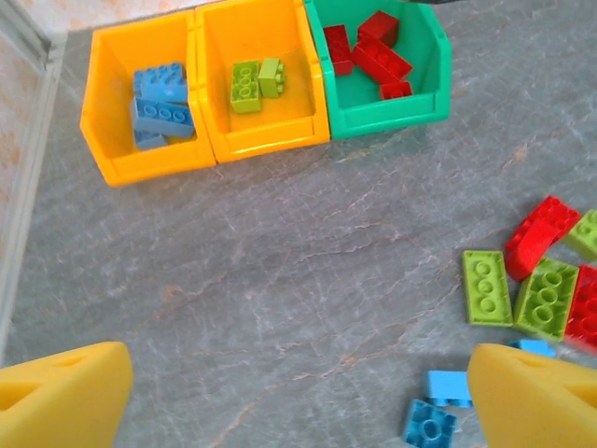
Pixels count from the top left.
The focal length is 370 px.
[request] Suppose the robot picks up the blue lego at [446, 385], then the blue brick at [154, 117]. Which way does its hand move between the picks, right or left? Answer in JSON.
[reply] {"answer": "left"}
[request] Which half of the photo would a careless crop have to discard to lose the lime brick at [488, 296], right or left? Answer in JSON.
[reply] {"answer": "right"}
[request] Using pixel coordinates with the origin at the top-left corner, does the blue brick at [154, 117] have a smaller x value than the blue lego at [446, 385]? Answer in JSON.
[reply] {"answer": "yes"}
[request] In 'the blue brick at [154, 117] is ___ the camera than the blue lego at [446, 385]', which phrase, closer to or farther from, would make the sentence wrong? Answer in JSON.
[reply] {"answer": "closer to"}
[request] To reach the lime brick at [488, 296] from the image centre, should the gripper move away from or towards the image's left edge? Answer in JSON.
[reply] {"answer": "away from"}
